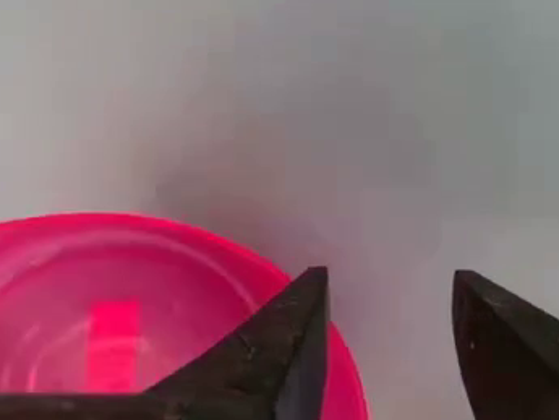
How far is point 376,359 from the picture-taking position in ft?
0.484

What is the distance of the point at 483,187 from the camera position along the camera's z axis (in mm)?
115

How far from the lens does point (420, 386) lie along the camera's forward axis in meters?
0.147

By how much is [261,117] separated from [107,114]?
0.141ft

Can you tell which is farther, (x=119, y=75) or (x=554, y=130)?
(x=119, y=75)

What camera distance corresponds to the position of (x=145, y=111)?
0.138 meters

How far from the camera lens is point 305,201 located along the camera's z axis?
0.437 ft

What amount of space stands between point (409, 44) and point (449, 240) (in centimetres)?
4.8

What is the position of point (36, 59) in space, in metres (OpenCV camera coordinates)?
(-0.062, -0.039, 0.142)

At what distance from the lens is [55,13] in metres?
0.134

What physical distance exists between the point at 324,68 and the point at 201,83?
3.1 centimetres

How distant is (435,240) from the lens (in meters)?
0.126

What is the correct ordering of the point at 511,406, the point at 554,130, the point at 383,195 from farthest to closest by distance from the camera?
the point at 383,195
the point at 554,130
the point at 511,406

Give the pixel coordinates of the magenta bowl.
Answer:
(62, 318)

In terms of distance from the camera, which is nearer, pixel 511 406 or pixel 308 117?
pixel 511 406

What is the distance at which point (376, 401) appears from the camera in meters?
0.154

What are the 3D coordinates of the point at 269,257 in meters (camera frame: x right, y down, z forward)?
(-0.002, 0.013, 0.144)

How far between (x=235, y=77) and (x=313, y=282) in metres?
0.055
